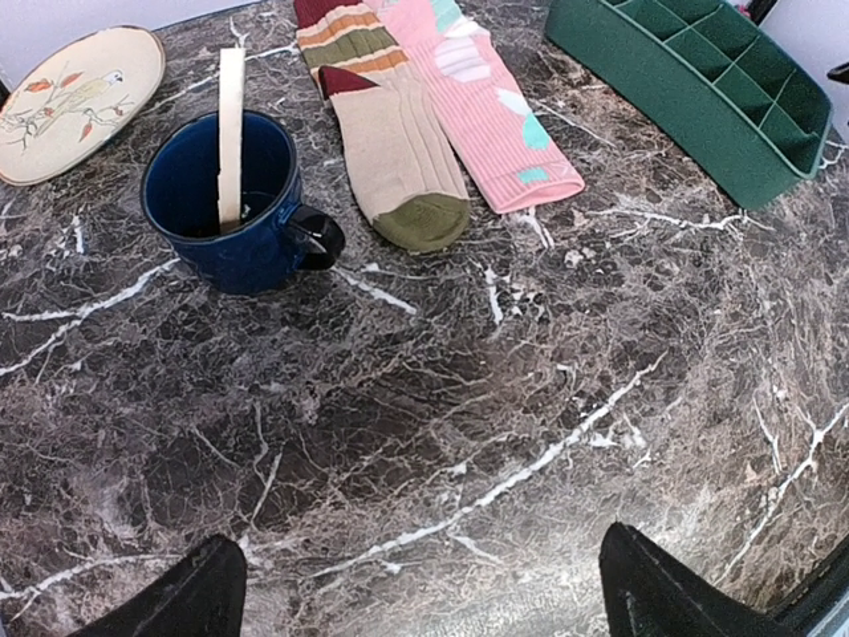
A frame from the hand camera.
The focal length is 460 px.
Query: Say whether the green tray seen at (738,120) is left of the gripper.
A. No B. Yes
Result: A
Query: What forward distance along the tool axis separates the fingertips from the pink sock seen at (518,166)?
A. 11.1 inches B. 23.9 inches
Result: A
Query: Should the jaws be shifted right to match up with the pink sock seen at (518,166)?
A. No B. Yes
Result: B
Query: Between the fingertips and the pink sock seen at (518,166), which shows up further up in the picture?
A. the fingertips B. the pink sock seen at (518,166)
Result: B
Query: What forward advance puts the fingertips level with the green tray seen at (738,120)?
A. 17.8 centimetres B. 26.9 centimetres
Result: B
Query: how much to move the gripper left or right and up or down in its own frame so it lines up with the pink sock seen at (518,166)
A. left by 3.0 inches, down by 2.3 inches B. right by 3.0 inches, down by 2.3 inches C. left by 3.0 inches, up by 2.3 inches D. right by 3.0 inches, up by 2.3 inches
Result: D
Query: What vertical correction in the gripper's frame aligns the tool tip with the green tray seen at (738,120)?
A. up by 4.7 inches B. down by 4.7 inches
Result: A
